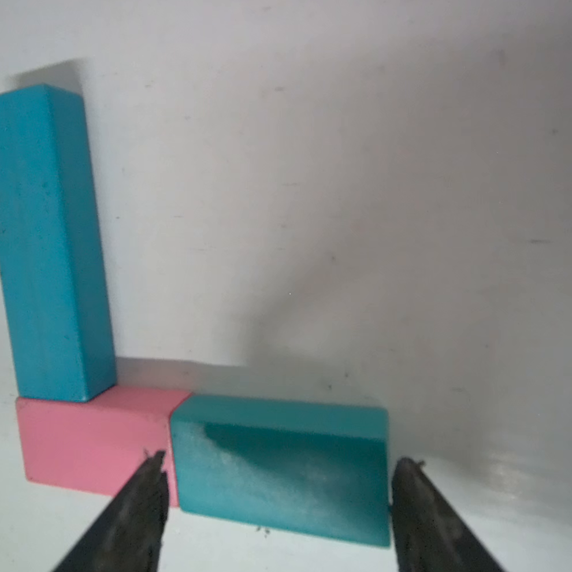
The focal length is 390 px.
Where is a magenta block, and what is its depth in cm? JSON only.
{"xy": [84, 442], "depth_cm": 12.1}
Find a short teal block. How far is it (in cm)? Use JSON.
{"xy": [277, 464], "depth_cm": 10.4}
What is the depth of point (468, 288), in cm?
9.7
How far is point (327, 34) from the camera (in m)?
0.10
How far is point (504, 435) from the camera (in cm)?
10.0
